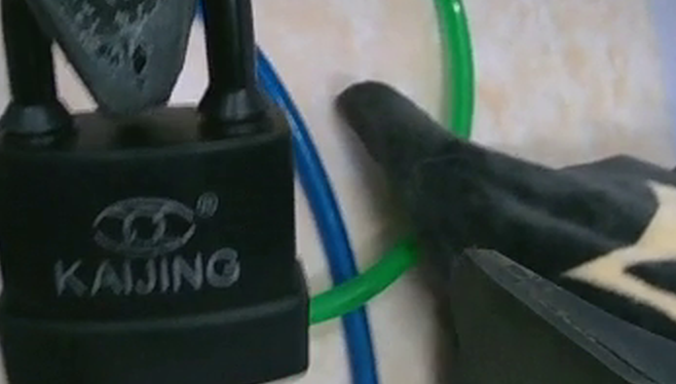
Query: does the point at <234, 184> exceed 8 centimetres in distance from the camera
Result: Yes.
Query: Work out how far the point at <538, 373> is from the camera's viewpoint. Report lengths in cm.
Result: 11.8 centimetres.
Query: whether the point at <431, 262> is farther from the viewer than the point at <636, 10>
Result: No.
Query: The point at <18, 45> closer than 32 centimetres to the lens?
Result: Yes.
